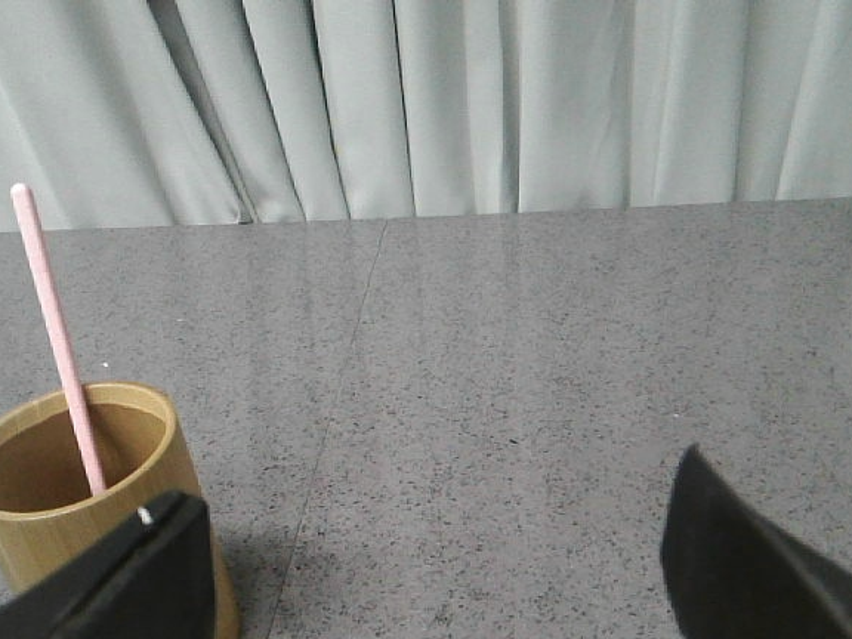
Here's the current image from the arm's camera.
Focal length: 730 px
Query: With scissors working down from the picture's top, which of the cup @ <24, 491> or the pale pink chopstick @ <30, 225> do they reach first?
Result: The pale pink chopstick.
Query: If a hand at the photo's centre reaches for the pale pink chopstick @ <30, 225>, does it go right or left?
Result: Left.
Query: If this image loads line by line from the bottom up, which of the cup @ <24, 491> or the pale pink chopstick @ <30, 225> appears on screen first?
Result: The cup.
